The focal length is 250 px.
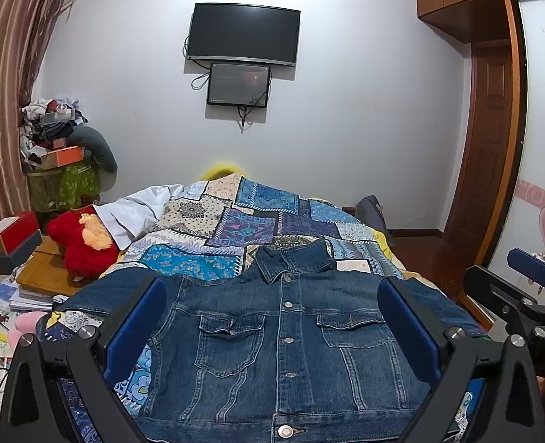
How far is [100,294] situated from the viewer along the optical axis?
0.418 m

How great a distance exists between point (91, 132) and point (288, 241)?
1543 mm

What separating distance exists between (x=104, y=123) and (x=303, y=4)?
170.9cm

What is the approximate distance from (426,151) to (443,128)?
31.4 cm

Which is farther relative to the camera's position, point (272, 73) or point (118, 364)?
point (272, 73)

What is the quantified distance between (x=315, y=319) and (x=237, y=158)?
1.469 metres

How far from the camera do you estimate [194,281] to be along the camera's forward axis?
56.8 centimetres

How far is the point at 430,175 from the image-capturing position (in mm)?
2009

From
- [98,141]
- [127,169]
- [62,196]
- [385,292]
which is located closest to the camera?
[385,292]

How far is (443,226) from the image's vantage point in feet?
7.251

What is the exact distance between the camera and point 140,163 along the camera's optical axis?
1642mm

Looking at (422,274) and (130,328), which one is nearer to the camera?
(130,328)

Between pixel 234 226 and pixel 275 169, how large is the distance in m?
1.030

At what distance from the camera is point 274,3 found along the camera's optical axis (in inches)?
51.03

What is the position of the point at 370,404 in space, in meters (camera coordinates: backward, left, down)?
(-0.228, -0.116, 0.222)

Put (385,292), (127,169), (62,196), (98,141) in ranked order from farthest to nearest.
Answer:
(127,169), (98,141), (62,196), (385,292)

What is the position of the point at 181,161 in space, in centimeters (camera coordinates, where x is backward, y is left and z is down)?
(-169.2, 65.2, -42.3)

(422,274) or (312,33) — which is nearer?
(312,33)

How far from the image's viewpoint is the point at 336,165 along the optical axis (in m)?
1.857

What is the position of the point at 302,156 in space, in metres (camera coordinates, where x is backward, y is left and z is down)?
(-1.796, -0.217, -0.475)

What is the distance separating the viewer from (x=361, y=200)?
191.1cm

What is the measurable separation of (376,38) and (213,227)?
6.121 ft

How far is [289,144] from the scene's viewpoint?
1.751 metres
